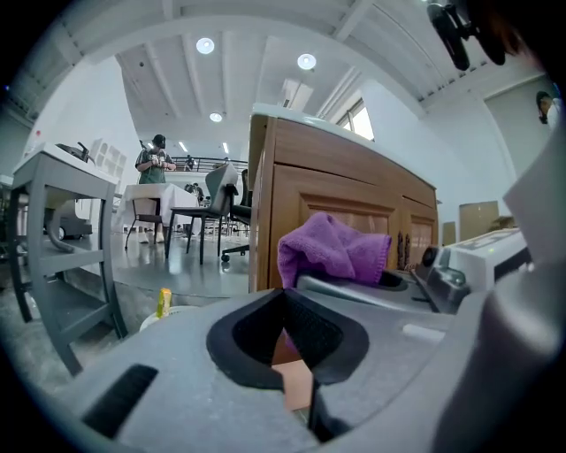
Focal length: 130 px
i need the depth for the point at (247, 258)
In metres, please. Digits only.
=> 1.22
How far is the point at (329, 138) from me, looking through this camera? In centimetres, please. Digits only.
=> 18
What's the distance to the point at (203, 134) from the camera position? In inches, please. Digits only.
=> 188
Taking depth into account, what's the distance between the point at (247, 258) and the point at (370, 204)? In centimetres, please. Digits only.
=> 119
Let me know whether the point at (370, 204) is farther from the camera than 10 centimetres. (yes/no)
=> yes
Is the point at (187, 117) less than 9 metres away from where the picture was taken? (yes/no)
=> yes
